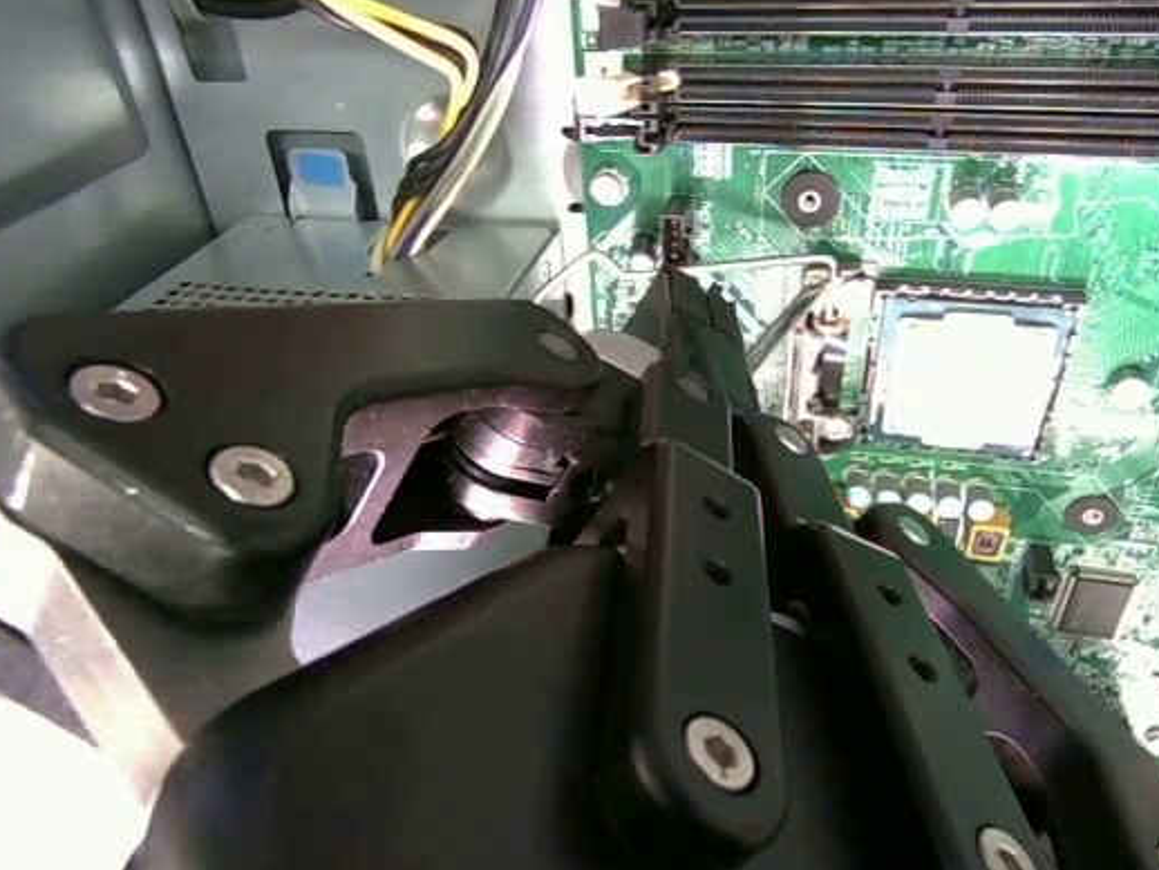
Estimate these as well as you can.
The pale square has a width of 3.9 centimetres.
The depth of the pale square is 19.6 centimetres.
